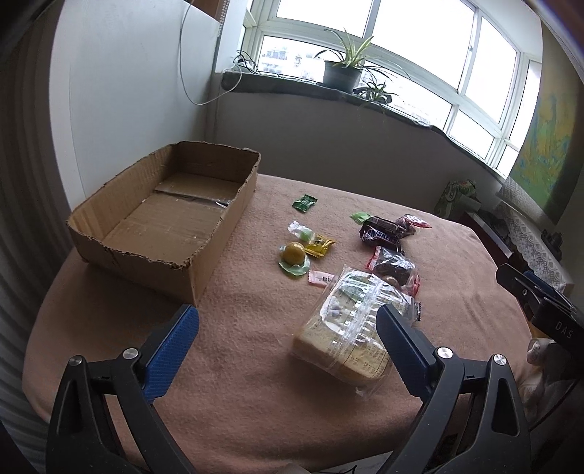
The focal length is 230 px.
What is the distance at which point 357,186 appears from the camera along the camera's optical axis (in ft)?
2.909

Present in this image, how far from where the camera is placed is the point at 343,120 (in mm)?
709

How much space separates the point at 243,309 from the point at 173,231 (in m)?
0.136

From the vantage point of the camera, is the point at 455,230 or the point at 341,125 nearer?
the point at 455,230

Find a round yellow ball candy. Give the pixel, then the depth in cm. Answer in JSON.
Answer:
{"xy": [294, 253], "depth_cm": 25.7}

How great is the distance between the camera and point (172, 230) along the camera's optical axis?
25.4 cm

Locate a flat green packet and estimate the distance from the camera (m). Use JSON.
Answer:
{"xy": [304, 202], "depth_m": 0.359}

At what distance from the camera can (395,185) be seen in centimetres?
88.2

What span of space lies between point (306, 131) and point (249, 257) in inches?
25.55

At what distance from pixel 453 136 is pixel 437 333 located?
1.946 metres

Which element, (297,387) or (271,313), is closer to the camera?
(297,387)

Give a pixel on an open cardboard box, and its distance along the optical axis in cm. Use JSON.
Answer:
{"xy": [204, 263], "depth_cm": 18.4}

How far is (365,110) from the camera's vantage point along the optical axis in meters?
0.679

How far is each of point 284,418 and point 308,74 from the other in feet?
5.367

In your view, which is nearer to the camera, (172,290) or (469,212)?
(172,290)

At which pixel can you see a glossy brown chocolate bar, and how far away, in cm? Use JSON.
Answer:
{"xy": [381, 233], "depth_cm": 32.0}

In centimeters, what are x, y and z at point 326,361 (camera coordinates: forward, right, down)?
(15.1, 2.9, 9.0)

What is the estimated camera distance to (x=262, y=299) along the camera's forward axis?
0.213 m

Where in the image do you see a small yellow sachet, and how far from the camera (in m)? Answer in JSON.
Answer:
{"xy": [320, 246], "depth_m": 0.284}

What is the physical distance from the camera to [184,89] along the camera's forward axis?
1.464ft

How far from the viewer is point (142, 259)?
0.465ft

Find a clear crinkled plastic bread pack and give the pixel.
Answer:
(347,335)

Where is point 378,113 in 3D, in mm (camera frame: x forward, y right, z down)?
(683, 334, -476)
